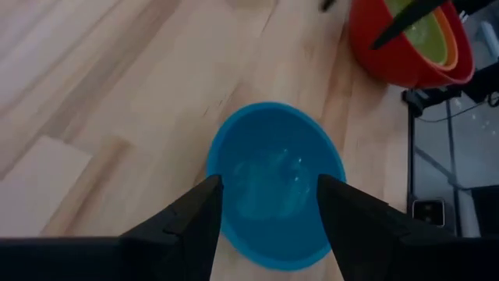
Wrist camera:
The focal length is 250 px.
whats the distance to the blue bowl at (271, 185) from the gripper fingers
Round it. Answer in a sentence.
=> Measured at the fingertips, my distance to the blue bowl is 19 cm.
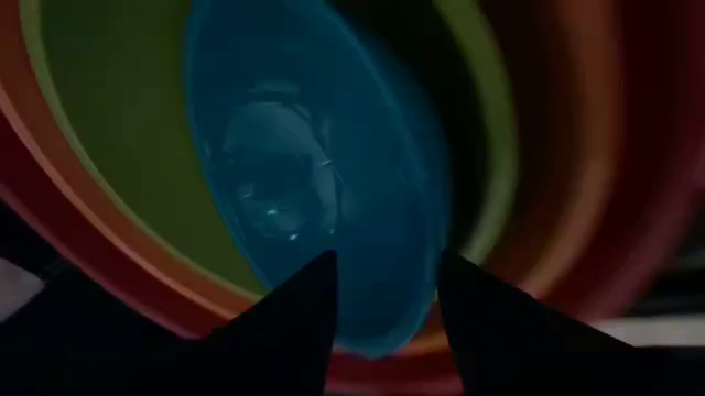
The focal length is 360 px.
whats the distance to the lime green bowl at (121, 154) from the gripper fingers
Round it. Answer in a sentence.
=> Measured at the fingertips, my distance to the lime green bowl at (121, 154) is 13 cm.
